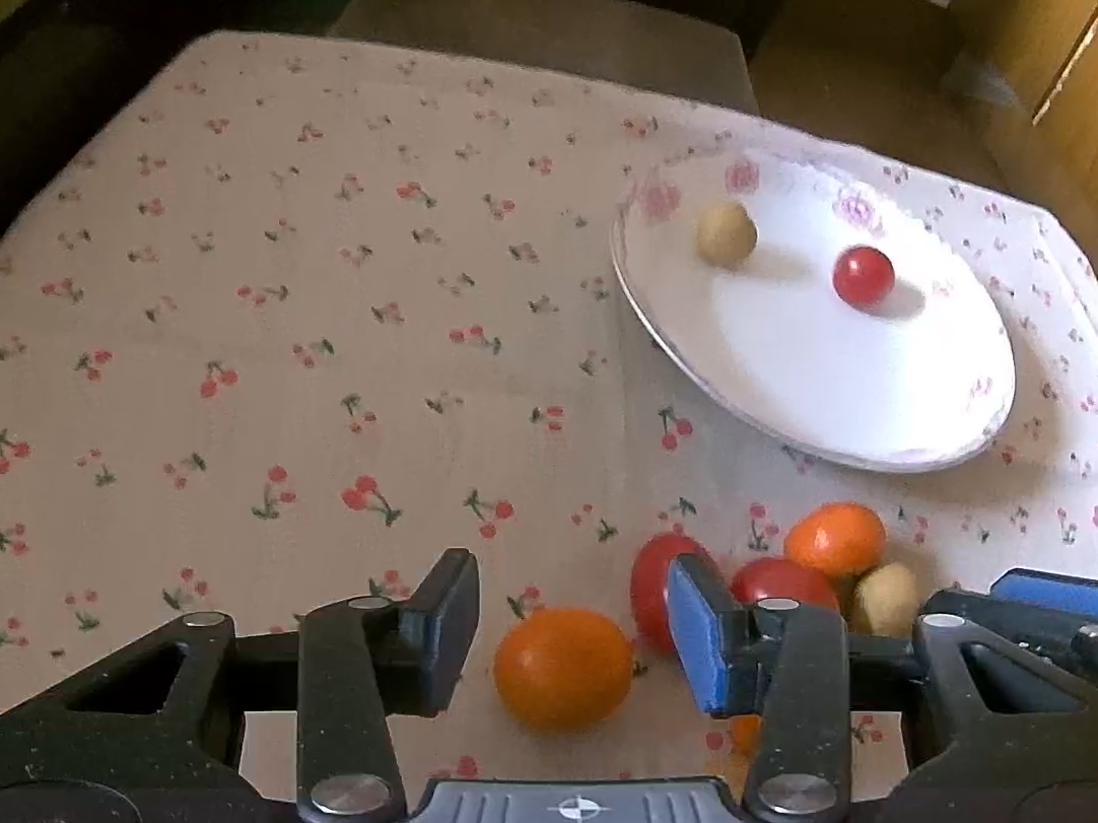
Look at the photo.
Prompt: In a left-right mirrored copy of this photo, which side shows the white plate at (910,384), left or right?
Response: Left.

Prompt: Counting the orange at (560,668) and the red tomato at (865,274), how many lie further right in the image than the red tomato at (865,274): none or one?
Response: None.

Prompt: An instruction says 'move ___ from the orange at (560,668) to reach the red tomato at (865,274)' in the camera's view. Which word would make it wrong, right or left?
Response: Left.

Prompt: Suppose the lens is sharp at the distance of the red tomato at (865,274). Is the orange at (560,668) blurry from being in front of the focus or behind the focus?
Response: In front of the focus.

